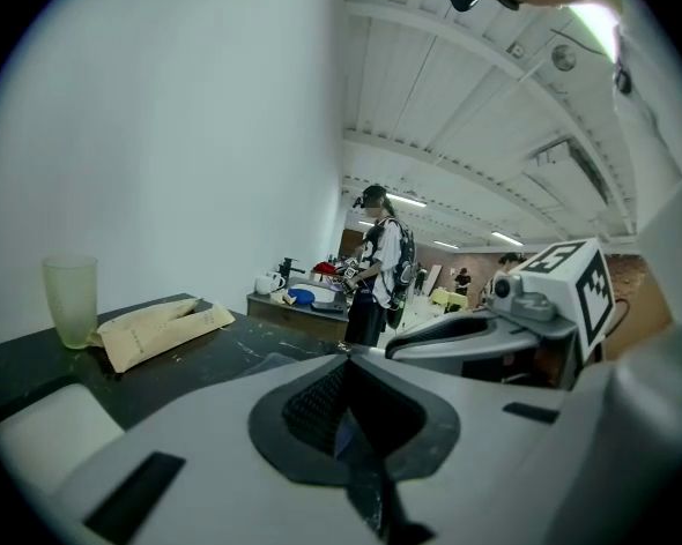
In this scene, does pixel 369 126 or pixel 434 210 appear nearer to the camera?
pixel 369 126

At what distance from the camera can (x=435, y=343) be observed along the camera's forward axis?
10.7 cm

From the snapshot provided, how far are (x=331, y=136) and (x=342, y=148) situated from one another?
1135 mm

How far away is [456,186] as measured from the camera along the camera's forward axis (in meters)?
2.712

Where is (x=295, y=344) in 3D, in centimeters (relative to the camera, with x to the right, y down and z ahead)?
(-7.9, 12.5, 28.5)

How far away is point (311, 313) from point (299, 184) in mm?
853

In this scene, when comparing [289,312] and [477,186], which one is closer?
[289,312]

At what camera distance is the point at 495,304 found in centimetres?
12.7

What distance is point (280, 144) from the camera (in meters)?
0.661

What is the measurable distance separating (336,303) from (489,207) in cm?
406.6

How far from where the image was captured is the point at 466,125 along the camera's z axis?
4.558ft

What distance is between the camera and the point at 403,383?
65mm

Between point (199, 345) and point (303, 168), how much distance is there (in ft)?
3.876

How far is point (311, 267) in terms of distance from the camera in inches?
97.01

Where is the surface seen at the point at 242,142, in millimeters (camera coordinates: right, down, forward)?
(-315, -407, 429)

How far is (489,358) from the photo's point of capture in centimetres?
8.0

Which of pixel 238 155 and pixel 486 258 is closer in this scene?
pixel 238 155

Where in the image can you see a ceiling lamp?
(592,19)
